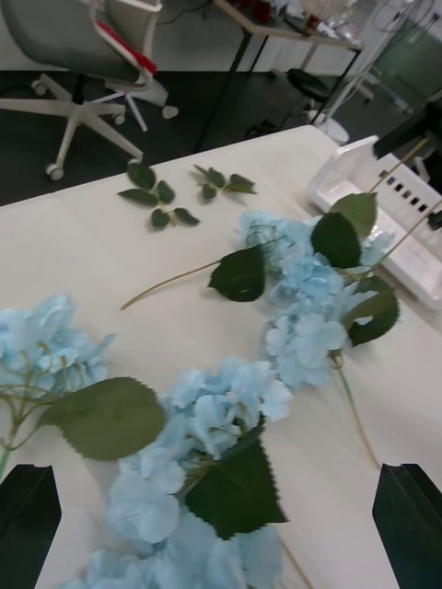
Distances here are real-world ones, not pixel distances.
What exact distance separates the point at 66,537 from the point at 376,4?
167.93 inches

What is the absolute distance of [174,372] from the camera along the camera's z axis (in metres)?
0.405

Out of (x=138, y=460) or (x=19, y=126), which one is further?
(x=19, y=126)

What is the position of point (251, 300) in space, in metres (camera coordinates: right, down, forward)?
(0.047, 0.008, 0.524)

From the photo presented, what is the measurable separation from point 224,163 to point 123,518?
0.628 metres

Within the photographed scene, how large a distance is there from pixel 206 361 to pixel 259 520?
0.217 metres

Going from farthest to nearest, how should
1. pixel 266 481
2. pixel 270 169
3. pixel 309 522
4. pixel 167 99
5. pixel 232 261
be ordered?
1. pixel 167 99
2. pixel 270 169
3. pixel 232 261
4. pixel 309 522
5. pixel 266 481

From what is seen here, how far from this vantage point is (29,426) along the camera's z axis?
0.313 metres

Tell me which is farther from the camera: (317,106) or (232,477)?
(317,106)

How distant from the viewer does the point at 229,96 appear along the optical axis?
2.821 m

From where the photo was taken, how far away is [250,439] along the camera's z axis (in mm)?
269

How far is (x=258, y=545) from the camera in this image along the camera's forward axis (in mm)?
249

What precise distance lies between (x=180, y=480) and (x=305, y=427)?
8.23 inches

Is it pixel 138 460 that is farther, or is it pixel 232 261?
pixel 232 261

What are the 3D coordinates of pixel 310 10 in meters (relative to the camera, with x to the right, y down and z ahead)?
(0.568, -1.764, 2.211)

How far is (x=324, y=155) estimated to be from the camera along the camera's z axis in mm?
980

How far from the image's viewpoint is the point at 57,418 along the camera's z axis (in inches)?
11.92

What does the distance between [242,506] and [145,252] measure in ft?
1.120

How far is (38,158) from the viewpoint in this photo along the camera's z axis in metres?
1.535

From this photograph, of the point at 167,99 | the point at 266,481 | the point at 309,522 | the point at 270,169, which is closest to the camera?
the point at 266,481

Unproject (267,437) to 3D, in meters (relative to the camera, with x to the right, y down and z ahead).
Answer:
(0.055, 0.162, 0.406)

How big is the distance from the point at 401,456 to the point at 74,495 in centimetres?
40.7

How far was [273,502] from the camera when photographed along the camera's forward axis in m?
0.230
